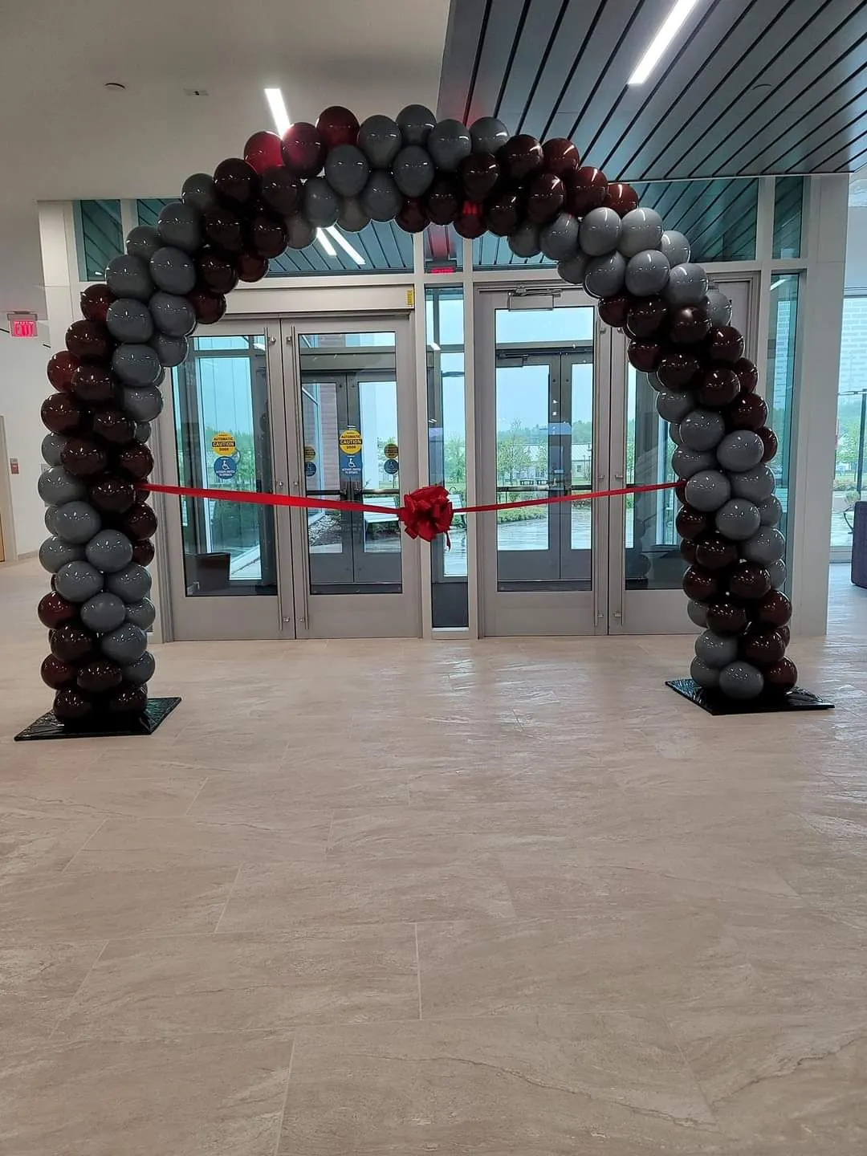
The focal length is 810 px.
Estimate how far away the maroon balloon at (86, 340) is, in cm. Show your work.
Edges: (65, 344), (112, 344)
Actual size ≈ 22.7 cm
Size in pixels = 112 − 65 = 47 px
Depth = focal length × actual size / size in pixels = 810 × 22.7 / 47 = 391.2 cm
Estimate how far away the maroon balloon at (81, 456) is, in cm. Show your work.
Edges: (61, 458), (108, 458)
Actual size ≈ 22.9 cm
Size in pixels = 108 − 61 = 47 px
Depth = focal length × actual size / size in pixels = 810 × 22.9 / 47 = 394.7 cm
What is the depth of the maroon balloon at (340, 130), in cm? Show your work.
Edges: (334, 105), (334, 148)
Actual size ≈ 20.1 cm
Size in pixels = 148 − 105 = 43 px
Depth = focal length × actual size / size in pixels = 810 × 20.1 / 43 = 378.6 cm
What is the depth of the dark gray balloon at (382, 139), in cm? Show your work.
Edges: (380, 115), (380, 169)
Actual size ≈ 25.9 cm
Size in pixels = 169 − 115 = 54 px
Depth = focal length × actual size / size in pixels = 810 × 25.9 / 54 = 388.5 cm
